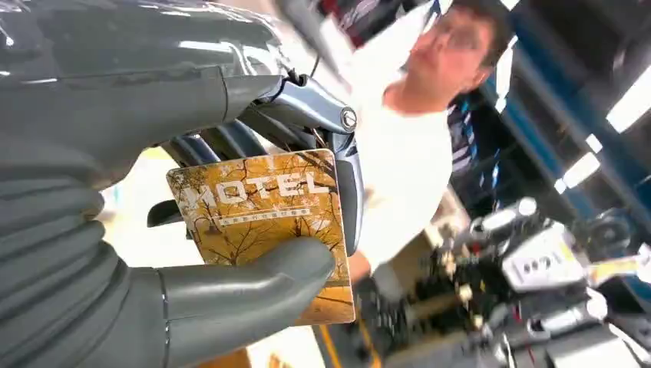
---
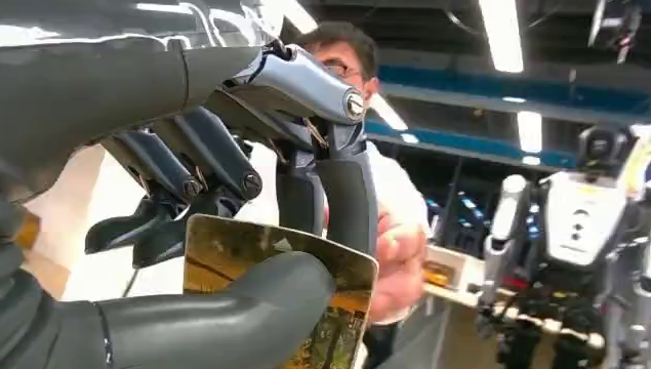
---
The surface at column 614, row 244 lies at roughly 1.54 metres from the camera.
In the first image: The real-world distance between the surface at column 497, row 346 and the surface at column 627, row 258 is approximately 0.67 metres.
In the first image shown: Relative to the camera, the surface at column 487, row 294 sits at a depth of 1.63 metres.
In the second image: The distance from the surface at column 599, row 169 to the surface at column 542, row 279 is 0.46 metres.
